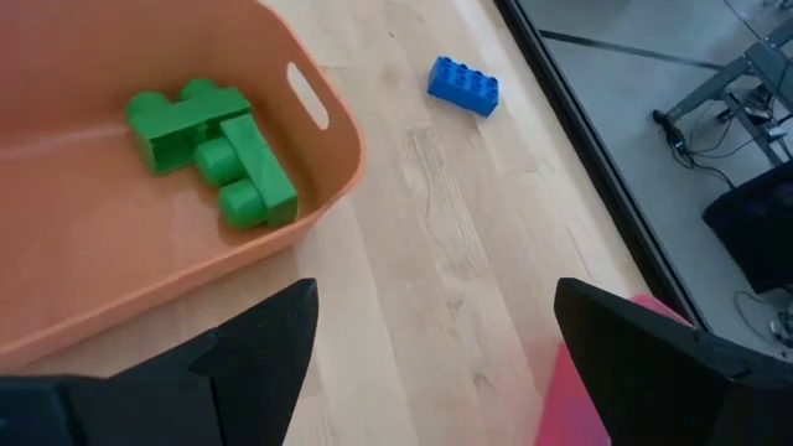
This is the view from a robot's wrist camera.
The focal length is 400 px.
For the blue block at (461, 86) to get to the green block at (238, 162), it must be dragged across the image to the left.
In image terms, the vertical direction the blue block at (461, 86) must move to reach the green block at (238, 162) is down.
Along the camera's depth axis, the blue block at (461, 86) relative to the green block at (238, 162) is farther.
